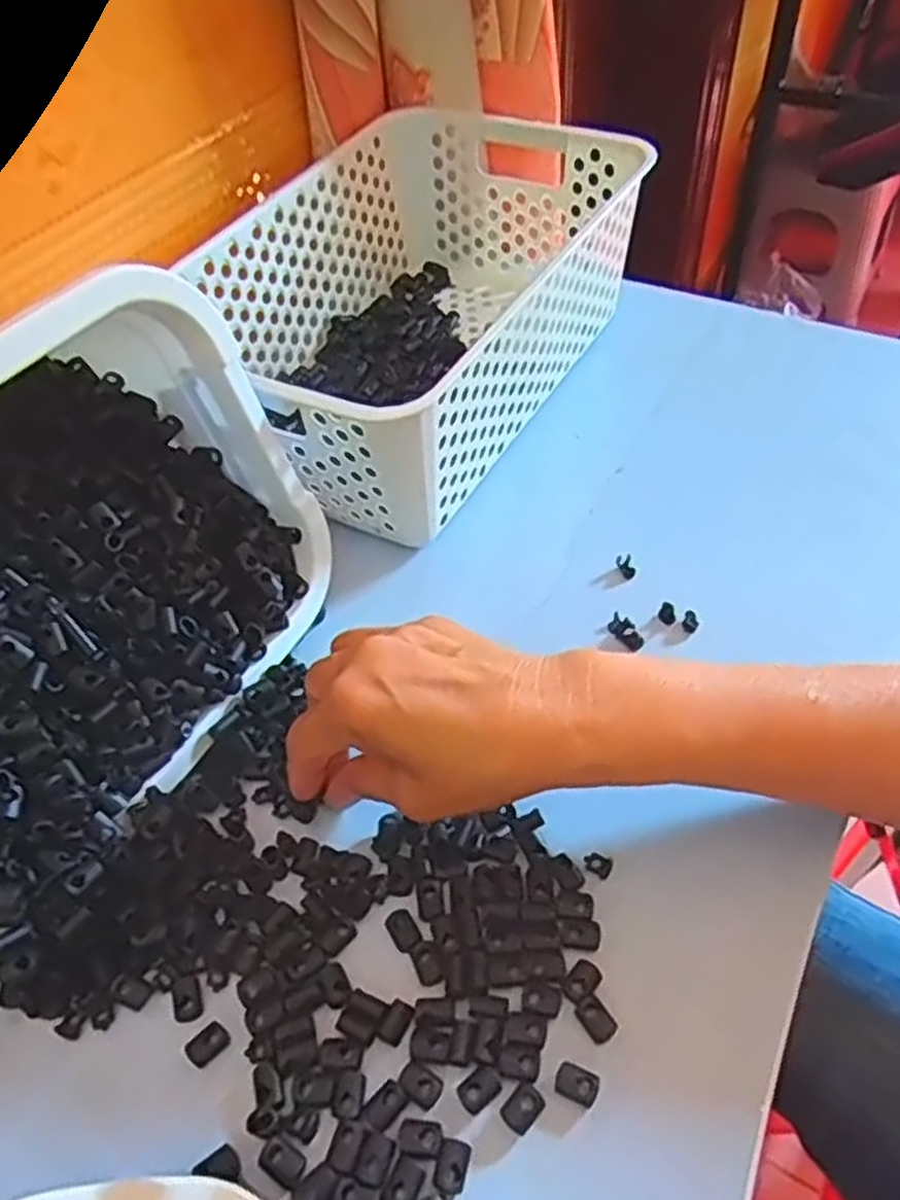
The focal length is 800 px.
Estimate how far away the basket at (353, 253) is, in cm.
52.6
